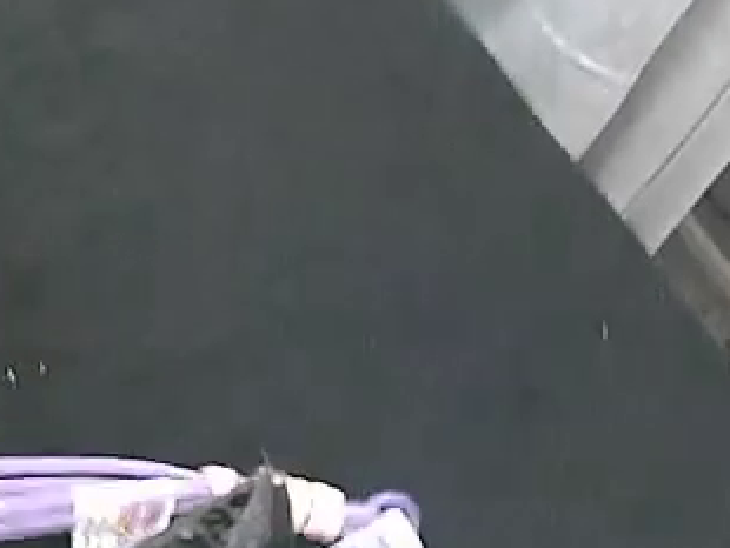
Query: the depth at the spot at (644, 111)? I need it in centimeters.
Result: around 63.1 cm
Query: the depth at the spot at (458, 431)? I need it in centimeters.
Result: around 35.1 cm
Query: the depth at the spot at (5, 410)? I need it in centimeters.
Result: around 30.5 cm
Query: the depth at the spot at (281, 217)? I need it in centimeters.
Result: around 35.4 cm
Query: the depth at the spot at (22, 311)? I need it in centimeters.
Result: around 31.4 cm
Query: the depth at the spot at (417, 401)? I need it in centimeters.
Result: around 35.0 cm
